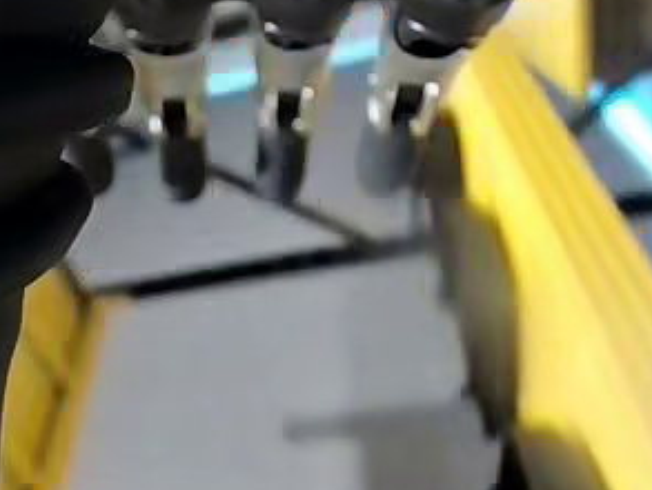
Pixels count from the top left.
(1) quick check: the point at (30, 275) or the point at (435, 41) closer to cam?
Solution: the point at (30, 275)
(2) What distance separates the point at (41, 94) from the point at (30, 275)?
Solution: approx. 0.022 m
(3) Camera distance of the point at (114, 56)?
Solution: approx. 0.068 m
(4) By how much does the camera's distance to the point at (435, 5) exceed its distance to the point at (12, 250)?
Solution: approx. 0.043 m
